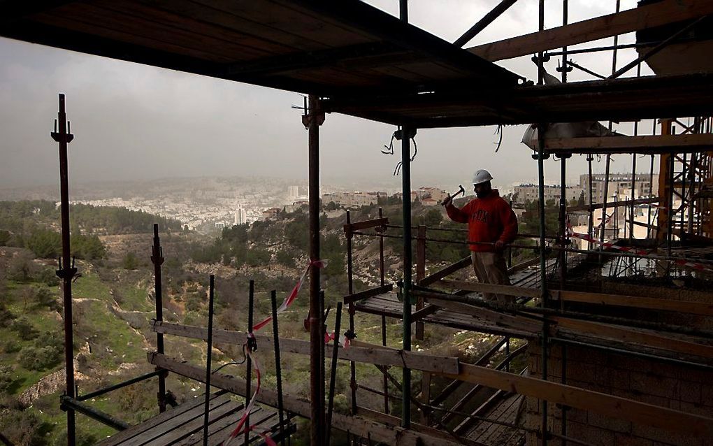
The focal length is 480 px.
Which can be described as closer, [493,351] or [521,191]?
[493,351]

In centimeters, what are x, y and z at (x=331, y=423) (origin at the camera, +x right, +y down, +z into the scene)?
(-20, 161, 380)

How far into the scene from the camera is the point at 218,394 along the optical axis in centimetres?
452

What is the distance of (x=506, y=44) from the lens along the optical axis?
15.0ft

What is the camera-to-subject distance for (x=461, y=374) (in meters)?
3.20

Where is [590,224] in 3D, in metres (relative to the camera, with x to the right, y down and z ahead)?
(4.98, 0.02, 10.12)

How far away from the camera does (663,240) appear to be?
11.0m

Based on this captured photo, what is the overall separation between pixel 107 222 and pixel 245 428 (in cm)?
4721

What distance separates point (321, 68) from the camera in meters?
2.62

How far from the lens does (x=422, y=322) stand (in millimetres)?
6797

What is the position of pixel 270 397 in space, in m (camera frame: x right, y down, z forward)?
(-0.75, 1.52, 4.14)

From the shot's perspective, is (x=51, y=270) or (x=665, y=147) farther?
(x=51, y=270)

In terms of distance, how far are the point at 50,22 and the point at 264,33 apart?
832 mm

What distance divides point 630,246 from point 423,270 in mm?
4529

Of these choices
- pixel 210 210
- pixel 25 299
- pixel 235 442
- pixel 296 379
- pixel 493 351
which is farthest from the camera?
pixel 210 210

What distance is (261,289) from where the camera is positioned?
29.9m

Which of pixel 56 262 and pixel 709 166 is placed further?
pixel 56 262

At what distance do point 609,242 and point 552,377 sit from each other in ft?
18.7

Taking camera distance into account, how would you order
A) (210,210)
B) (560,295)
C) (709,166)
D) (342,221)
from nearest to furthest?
1. (560,295)
2. (709,166)
3. (342,221)
4. (210,210)

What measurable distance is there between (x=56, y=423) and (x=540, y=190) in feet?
48.5

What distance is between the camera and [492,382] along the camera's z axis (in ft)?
10.3

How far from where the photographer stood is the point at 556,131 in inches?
210

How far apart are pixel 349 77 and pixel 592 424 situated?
4995mm
